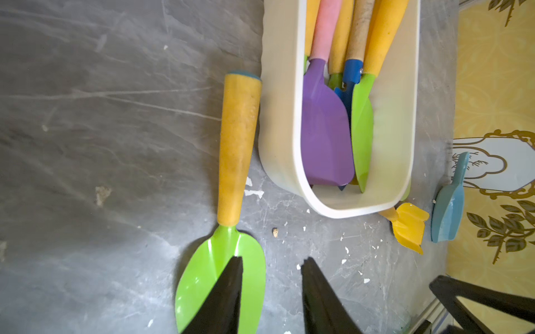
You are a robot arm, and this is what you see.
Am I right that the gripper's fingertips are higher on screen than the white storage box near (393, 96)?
No.
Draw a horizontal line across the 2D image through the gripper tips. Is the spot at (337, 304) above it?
No.
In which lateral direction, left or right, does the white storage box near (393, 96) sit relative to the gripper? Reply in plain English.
The side of the gripper that the white storage box is on is the right.
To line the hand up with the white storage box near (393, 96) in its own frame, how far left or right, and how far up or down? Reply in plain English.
The alignment correction needed for the white storage box near (393, 96) in gripper coordinates is 14.0 cm right and 5.5 cm up.
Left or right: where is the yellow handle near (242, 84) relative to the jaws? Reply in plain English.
The side of the gripper that the yellow handle near (242, 84) is on is the left.
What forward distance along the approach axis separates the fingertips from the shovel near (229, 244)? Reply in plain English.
Ignoring sideways offset, the shovel near (229, 244) is ahead of the fingertips along the approach axis by 4.0 cm.
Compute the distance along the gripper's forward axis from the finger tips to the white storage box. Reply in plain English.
Along the gripper's pointing direction, the white storage box lies ahead of the fingertips by 15.3 cm.
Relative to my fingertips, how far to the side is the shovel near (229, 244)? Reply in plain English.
The lateral move that lines the hand up with the shovel near (229, 244) is 3.0 cm left.
